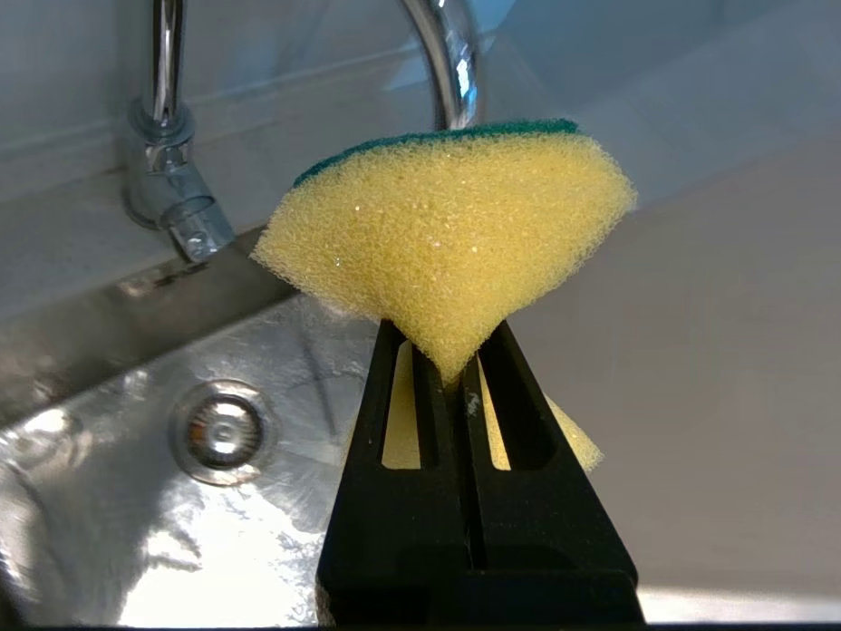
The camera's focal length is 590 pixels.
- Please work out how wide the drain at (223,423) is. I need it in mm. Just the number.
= 104
